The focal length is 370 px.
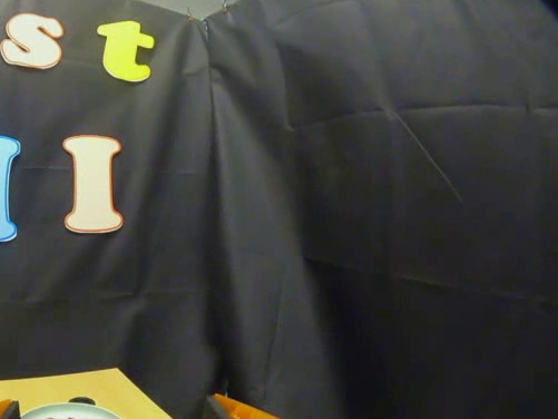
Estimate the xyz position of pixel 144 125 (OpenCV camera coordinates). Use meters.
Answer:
(-0.379, -0.291, 0.992)

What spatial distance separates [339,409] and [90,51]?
132.7 centimetres

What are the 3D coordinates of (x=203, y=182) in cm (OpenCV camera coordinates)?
(-22.0, -9.0, 104.0)

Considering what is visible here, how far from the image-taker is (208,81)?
3.748 ft

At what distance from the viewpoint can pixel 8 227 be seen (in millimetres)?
662

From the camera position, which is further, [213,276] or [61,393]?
[213,276]

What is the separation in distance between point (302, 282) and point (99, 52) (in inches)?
37.56

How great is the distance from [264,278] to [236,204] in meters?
0.234

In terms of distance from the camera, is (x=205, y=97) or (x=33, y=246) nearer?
(x=33, y=246)

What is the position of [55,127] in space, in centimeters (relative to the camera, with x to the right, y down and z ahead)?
(-55.8, -26.6, 78.8)

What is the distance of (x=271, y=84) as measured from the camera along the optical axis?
1053 millimetres

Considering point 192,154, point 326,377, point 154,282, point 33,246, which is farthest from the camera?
point 192,154

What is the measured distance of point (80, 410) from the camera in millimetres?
465

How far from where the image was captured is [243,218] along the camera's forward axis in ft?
3.163

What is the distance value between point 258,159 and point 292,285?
39.9cm

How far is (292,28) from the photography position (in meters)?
1.033

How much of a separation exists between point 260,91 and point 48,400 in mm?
1080

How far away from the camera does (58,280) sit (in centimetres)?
73.8

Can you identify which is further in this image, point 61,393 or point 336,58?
point 336,58

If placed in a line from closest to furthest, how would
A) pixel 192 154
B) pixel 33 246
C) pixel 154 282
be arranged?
pixel 33 246
pixel 154 282
pixel 192 154

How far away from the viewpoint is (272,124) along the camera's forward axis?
40.65 inches

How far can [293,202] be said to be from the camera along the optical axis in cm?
97.0

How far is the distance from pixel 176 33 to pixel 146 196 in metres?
0.728
